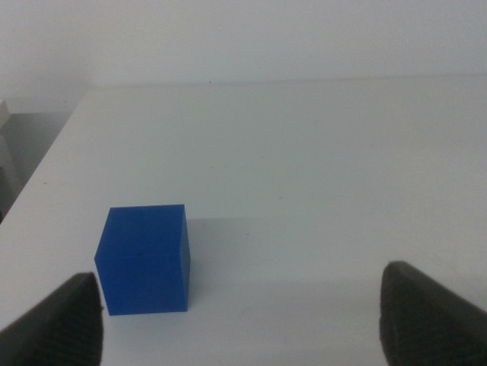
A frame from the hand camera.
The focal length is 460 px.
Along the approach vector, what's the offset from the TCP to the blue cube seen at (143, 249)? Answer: 0.139 metres.
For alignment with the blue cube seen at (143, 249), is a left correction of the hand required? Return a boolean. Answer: True
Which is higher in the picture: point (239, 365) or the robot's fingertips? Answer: The robot's fingertips.
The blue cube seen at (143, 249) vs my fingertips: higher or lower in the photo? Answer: Higher.
